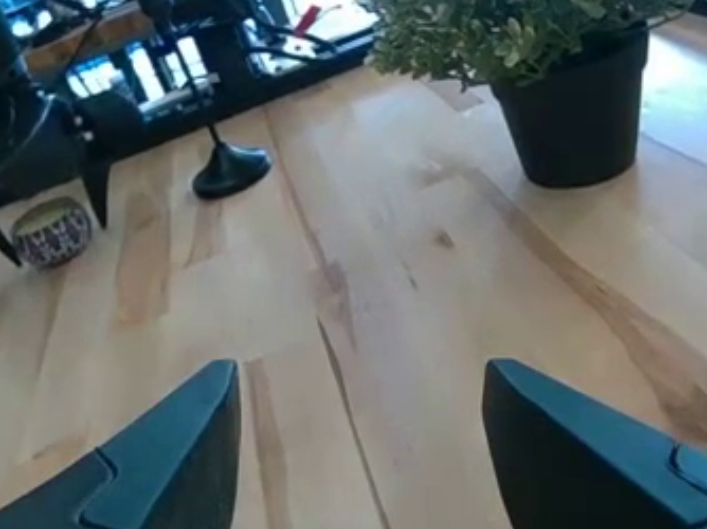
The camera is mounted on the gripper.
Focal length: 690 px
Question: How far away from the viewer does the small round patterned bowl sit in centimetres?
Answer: About 53.6 cm.

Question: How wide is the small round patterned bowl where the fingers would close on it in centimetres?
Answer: About 5.9 cm across.

